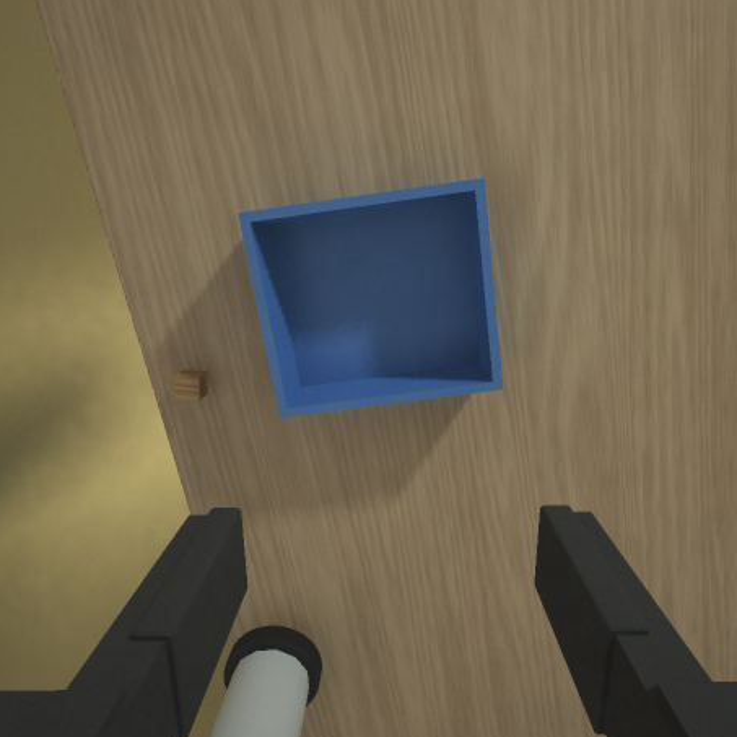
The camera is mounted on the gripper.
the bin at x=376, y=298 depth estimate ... 416 millimetres
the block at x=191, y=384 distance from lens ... 425 millimetres
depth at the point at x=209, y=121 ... 393 millimetres
